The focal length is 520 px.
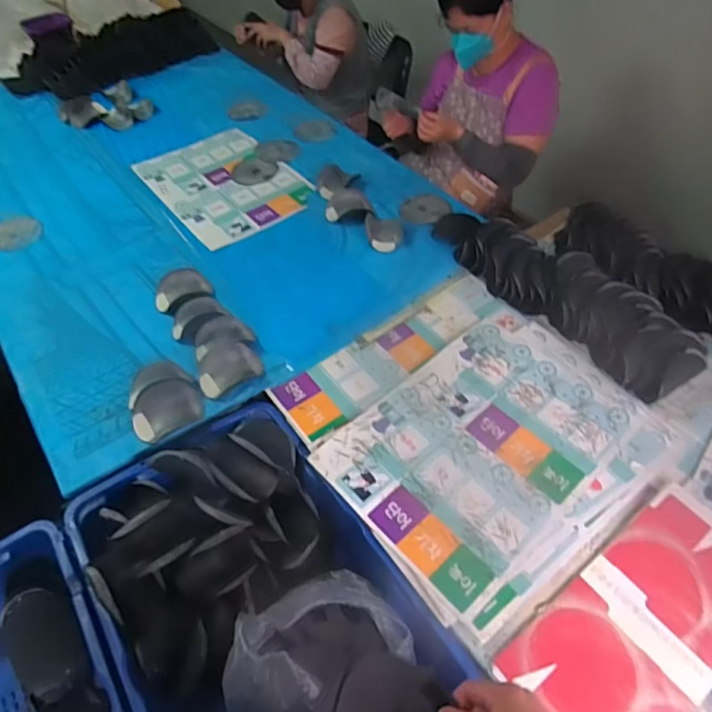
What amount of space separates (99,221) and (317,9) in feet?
4.577

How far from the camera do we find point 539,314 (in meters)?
1.213

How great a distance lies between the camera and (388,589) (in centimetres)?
89.9

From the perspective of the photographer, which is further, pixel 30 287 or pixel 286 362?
pixel 30 287

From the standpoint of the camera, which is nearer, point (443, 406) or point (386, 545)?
point (386, 545)

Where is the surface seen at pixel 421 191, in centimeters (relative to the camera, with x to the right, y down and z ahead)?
(20.3, -51.5, 161.1)

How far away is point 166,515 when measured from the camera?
0.904 m

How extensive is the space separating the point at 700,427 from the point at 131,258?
143.1 centimetres

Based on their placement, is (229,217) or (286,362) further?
(229,217)

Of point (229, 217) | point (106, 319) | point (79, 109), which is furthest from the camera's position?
point (79, 109)

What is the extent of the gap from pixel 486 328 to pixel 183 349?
0.709 m

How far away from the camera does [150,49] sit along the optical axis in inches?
91.75

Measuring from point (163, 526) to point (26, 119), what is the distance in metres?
1.896

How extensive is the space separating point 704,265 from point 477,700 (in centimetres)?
117.8

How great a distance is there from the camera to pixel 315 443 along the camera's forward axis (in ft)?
3.357

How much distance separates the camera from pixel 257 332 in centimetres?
121.8

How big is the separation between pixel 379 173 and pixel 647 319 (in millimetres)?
940

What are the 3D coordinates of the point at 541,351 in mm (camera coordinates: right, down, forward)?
(422, -10, 1173)

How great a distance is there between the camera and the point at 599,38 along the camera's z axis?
6.221 feet

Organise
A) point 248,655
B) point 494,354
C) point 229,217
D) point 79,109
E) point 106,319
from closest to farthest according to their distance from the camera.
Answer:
1. point 248,655
2. point 494,354
3. point 106,319
4. point 229,217
5. point 79,109

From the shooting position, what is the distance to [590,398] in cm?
108.0

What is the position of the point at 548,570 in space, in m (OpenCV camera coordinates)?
(0.320, 0.355, 0.855)

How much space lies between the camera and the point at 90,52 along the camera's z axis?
2.173 meters
